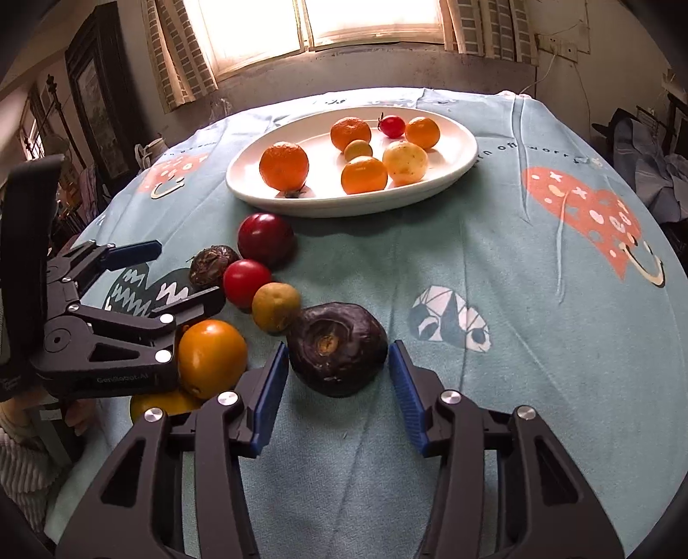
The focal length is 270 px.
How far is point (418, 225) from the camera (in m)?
0.180
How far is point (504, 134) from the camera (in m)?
0.254
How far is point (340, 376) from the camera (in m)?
0.107
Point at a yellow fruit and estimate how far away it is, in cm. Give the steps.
Pixel: (275, 305)
Edges: (258, 327), (290, 285)
Size in pixels = sqrt((290 - 258)^2 + (327 - 285)^2) = 53 px
True size ≈ 2.9 cm
Depth = focal length * true size / size in pixels = 270 * 2.9 / 53 = 14.8 cm
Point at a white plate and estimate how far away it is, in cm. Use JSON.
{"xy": [459, 140], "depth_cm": 22.8}
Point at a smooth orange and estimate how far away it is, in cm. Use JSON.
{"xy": [283, 165], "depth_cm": 21.2}
